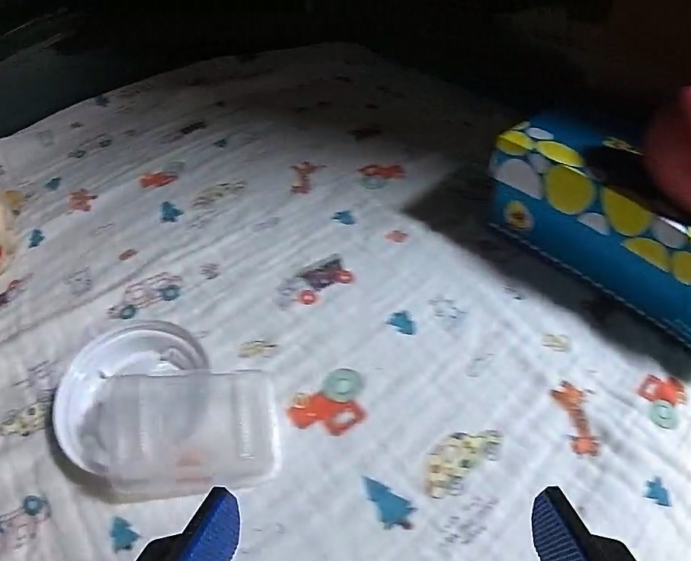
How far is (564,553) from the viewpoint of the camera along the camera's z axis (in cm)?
8.2

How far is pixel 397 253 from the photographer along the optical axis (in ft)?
1.091

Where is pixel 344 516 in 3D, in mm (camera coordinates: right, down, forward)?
(-2, 109, 200)

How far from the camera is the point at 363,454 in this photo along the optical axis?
0.733 ft

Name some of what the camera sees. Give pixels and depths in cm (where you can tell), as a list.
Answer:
- clear plastic container (190, 429)
- printed quilted cloth (459, 326): 28.4 cm

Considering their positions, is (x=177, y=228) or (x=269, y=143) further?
(x=269, y=143)

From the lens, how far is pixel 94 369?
0.246 metres

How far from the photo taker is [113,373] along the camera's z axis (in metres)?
0.254

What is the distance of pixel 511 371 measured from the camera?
260mm

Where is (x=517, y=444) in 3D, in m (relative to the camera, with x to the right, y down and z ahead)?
(0.092, 0.085, 0.226)

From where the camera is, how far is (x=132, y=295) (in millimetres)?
301

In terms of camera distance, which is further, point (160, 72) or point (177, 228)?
point (160, 72)

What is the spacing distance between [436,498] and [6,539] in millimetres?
235

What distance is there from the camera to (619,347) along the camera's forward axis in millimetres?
273

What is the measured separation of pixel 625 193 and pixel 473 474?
197 mm

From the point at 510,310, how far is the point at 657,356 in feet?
0.361

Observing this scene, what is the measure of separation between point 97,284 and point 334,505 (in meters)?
0.231

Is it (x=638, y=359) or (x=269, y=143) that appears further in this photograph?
(x=269, y=143)
